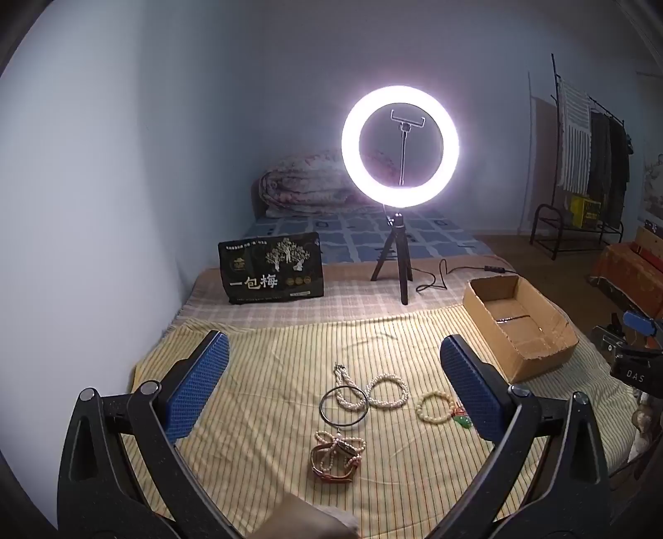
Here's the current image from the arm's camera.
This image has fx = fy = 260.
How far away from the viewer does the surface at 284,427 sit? 1.0 ft
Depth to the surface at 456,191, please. 5.8 ft
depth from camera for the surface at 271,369 1.3 ft
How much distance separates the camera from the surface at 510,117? 4.8 ft
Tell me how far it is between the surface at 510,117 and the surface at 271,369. 7.6 ft
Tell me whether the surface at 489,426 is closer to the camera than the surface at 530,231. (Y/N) Y
